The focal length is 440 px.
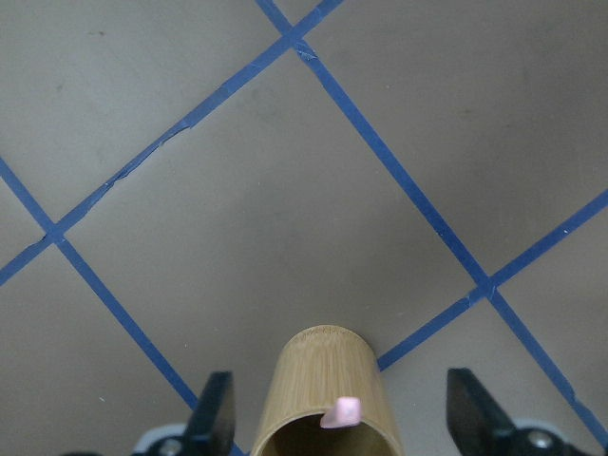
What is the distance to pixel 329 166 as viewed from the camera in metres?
0.332

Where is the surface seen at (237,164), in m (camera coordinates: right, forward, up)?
(-0.055, 0.335, 0.046)

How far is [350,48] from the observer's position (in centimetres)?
32.3

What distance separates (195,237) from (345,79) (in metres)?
0.165

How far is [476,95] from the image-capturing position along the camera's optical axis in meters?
0.321

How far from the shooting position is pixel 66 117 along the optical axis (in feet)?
1.109

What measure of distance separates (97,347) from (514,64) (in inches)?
15.25

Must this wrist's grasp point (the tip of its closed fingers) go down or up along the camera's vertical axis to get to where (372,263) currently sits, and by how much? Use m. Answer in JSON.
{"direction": "up", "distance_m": 0.030}

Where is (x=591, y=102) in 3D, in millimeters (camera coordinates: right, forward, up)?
(205, 318, 89)

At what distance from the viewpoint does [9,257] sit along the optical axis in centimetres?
35.1

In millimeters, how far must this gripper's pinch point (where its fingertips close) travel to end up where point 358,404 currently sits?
73

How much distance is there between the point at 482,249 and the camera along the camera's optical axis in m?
0.332

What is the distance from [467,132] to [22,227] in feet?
1.159

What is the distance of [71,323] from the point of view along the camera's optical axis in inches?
13.90

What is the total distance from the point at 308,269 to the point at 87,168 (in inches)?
7.42

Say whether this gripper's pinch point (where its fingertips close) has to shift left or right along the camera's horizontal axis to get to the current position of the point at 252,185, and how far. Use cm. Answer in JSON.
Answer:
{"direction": "left", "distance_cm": 5.5}

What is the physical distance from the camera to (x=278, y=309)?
34.4 centimetres

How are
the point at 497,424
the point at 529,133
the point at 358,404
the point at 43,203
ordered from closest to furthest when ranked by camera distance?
the point at 497,424 → the point at 358,404 → the point at 529,133 → the point at 43,203

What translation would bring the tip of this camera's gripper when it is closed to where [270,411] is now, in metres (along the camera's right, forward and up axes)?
(-0.032, 0.078, -0.041)

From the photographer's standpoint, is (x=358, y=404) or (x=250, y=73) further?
(x=250, y=73)

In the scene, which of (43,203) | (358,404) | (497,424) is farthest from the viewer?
(43,203)

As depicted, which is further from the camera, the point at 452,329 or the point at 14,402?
the point at 14,402

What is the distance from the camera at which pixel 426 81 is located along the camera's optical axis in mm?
322

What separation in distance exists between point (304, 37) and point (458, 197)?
6.48 inches

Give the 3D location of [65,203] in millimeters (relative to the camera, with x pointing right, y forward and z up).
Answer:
(-192, 345, 17)

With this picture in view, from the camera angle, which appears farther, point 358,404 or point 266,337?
point 266,337

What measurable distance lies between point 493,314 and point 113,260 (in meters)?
0.299
